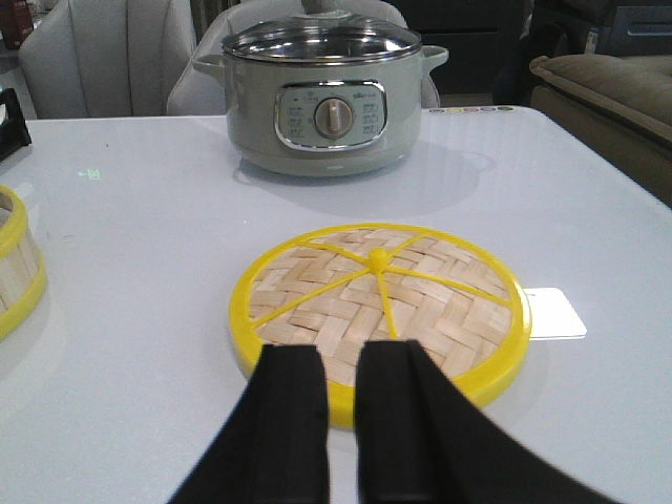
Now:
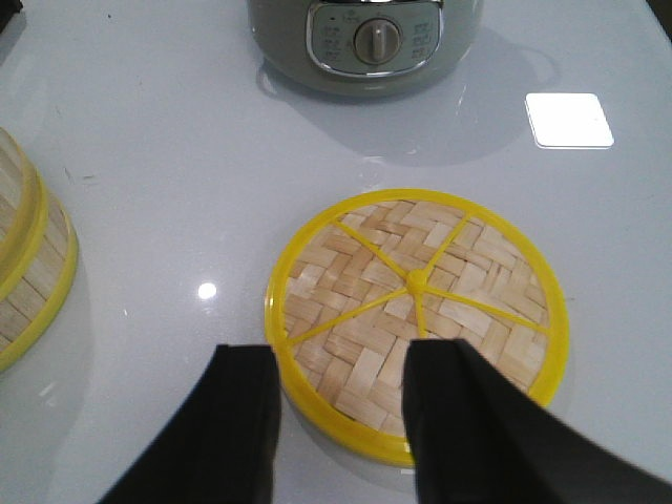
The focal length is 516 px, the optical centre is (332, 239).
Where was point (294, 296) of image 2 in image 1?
[260, 291]
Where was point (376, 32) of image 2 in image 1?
[332, 108]
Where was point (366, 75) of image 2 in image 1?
[327, 148]
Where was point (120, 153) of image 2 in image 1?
[101, 221]
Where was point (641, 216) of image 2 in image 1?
[584, 240]
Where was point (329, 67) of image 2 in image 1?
[294, 143]
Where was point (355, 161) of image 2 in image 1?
[320, 217]
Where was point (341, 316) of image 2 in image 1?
[306, 296]
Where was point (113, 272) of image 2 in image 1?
[80, 297]
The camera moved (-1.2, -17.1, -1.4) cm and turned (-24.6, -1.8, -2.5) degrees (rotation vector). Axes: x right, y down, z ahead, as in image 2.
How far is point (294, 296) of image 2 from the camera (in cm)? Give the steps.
Same point in image 1: (260, 291)
Lens distortion: small
With the camera's turn undone = (260, 291) rotated by (24.6, 1.8, 2.5) degrees = (276, 60)
Disparity in y = 60 - 296 = -236 px
Pixels from centre = 60 - 239 = -179 px
Depth = (focal length * move down - pixels from centre * move ahead) / disparity = (516 * (-17.1) - (-179) * (-1.4)) / (-236) = (-8823.6 - 250.6) / (-236) = -9074.2 / (-236) = 38.5 cm
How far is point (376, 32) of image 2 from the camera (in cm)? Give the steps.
Same point in image 1: (332, 108)
Lens distortion: small
With the camera's turn undone = (332, 108) rotated by (24.6, 1.8, 2.5) degrees = (363, -176)
Disparity in y = -176 - 32 = -208 px
Pixels from centre = -176 - 239 = -415 px
Depth = (focal length * move down - pixels from centre * move ahead) / disparity = (516 * (-17.1) - (-415) * (-1.4)) / (-208) = (-8823.6 - 581) / (-208) = -9404.6 / (-208) = 45.2 cm
